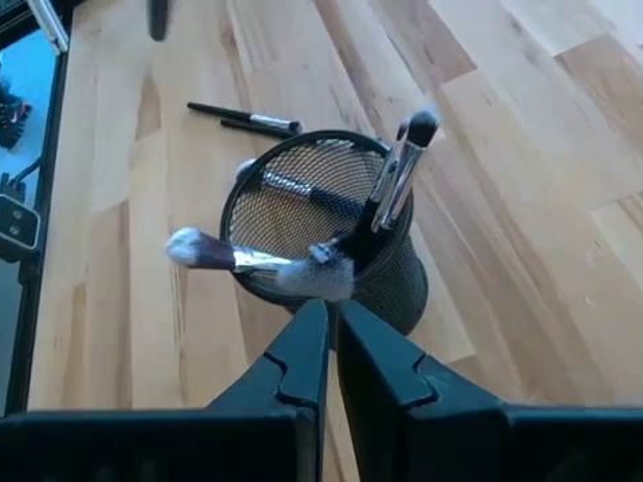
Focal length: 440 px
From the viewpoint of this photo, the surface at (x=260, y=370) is 6.8cm away.
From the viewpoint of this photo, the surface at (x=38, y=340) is 34.0cm away.
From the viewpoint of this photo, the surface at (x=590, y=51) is 30.6cm away.
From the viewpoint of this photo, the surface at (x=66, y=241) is 38.4cm away.
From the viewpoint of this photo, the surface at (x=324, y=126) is 34.9cm away.
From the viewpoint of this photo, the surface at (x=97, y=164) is 42.3cm away.
